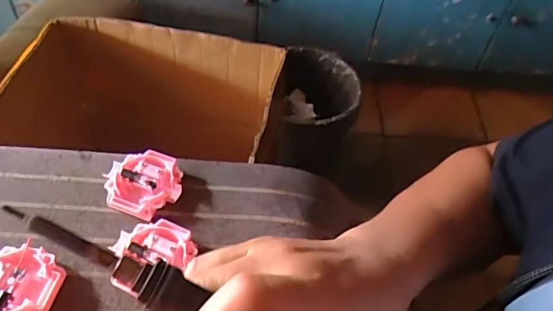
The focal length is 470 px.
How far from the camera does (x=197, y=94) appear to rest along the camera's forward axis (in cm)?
84.3

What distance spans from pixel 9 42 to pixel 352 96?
0.763 m

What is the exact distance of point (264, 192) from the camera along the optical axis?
0.352 meters

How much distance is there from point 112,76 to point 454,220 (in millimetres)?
674

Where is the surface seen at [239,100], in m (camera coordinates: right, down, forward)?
(-0.066, -0.099, 0.845)

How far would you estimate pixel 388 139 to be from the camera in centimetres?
134.4

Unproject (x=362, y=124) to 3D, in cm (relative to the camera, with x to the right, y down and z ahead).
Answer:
(23.9, -8.4, 130.1)

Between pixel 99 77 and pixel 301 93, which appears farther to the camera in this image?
pixel 301 93

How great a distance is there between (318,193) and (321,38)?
1.075 metres

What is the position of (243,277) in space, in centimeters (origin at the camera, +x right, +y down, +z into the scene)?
(-1.5, 5.4, 20.9)

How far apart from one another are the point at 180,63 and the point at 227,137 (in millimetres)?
181

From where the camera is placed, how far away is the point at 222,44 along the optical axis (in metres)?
0.755

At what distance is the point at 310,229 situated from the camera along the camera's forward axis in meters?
0.340

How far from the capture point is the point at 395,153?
4.344 ft

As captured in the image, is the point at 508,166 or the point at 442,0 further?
the point at 442,0

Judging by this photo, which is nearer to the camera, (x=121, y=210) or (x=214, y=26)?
(x=121, y=210)

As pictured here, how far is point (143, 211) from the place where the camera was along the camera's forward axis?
1.082ft

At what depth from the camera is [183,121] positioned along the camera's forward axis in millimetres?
898

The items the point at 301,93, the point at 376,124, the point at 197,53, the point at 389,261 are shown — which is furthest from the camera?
the point at 376,124

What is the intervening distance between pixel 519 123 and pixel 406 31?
1.612 feet

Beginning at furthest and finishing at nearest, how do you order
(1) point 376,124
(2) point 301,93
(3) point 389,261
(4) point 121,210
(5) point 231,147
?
(1) point 376,124 → (2) point 301,93 → (5) point 231,147 → (4) point 121,210 → (3) point 389,261

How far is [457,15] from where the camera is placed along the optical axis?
4.343 ft

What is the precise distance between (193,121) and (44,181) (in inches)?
21.80
